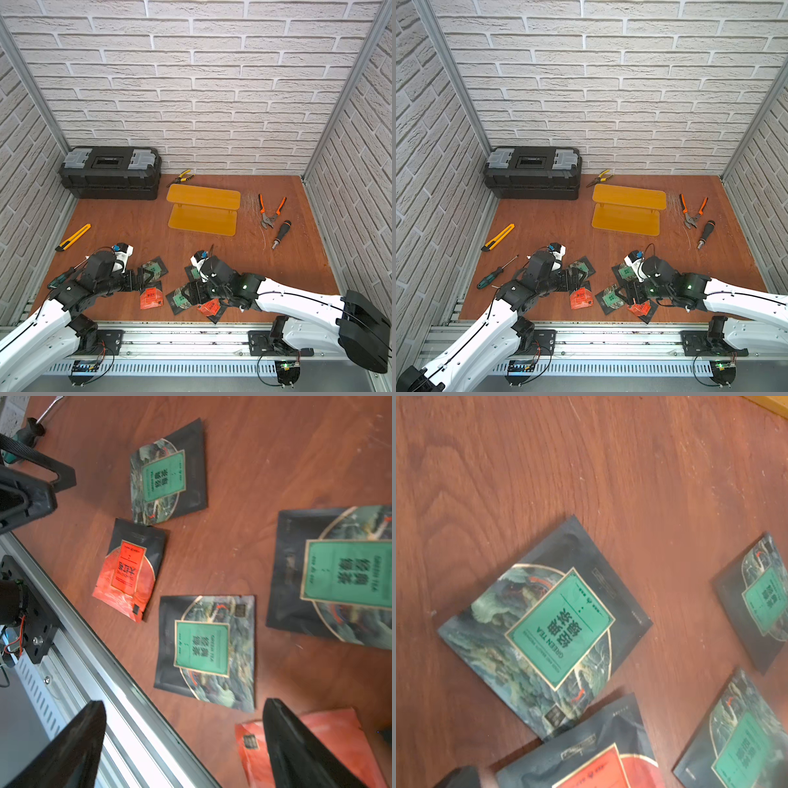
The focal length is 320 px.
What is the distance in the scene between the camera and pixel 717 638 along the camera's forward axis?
8.85 inches

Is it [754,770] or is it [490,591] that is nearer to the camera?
[490,591]

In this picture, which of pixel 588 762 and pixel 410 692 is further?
pixel 588 762

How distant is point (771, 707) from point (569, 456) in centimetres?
23.0

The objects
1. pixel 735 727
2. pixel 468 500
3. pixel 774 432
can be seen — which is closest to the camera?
pixel 468 500

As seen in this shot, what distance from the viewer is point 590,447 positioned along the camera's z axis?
8.07 inches

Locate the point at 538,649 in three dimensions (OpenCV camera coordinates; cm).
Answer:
(-2.7, 2.8, 16.9)

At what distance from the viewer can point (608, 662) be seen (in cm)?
18.7

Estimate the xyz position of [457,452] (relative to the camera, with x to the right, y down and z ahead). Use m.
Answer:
(-0.068, -0.067, 0.174)

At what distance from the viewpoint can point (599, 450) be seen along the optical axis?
20.8 centimetres

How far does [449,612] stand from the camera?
0.163 m

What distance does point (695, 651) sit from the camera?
21.6cm

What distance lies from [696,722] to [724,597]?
8.7 cm

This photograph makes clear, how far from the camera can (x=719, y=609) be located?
9.04 inches

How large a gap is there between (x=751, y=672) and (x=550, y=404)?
0.226 meters

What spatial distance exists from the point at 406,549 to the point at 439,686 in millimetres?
62

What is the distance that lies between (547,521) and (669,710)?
134 millimetres

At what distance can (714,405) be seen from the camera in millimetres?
260

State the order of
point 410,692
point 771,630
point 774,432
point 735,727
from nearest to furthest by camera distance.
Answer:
point 410,692
point 735,727
point 771,630
point 774,432

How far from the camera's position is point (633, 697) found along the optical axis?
18.9 cm

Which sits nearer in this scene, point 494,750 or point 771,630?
point 494,750

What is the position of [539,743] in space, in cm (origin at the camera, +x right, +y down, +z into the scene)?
(-2.7, 7.5, 17.1)

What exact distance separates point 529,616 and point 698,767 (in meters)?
0.145
